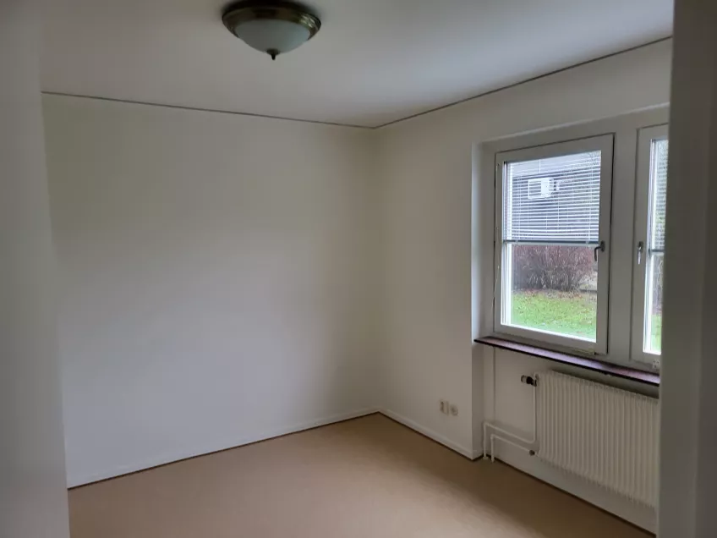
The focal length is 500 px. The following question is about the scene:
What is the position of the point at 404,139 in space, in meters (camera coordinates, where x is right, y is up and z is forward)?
(0.36, 1.02, 3.96)

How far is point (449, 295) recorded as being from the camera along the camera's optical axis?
3641 millimetres

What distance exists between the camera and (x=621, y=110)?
8.34 feet

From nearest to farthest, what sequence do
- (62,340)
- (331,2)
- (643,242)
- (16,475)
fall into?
(16,475), (331,2), (643,242), (62,340)

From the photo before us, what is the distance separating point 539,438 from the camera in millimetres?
3131

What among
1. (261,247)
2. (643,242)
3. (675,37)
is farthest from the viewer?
(261,247)

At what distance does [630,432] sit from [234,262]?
107 inches

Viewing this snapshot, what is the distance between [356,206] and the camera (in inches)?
165

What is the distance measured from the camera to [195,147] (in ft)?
11.4

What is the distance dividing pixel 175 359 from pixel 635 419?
288 cm

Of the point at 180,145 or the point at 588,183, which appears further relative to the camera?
the point at 180,145

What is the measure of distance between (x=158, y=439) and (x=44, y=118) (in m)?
2.20

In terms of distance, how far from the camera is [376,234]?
4.33 meters

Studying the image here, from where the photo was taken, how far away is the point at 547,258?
10.2ft

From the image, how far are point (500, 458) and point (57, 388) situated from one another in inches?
116

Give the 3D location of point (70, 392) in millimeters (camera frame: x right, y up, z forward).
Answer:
(-1839, -791, 3201)

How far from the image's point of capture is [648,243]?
2602 mm

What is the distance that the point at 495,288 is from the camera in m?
3.42

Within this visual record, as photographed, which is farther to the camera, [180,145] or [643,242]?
[180,145]

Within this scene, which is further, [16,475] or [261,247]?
[261,247]

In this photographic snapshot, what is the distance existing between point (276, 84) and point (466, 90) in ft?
3.80

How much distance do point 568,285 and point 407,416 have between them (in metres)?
1.82

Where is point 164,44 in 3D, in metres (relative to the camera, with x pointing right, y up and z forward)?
(-0.85, 0.99, 2.20)
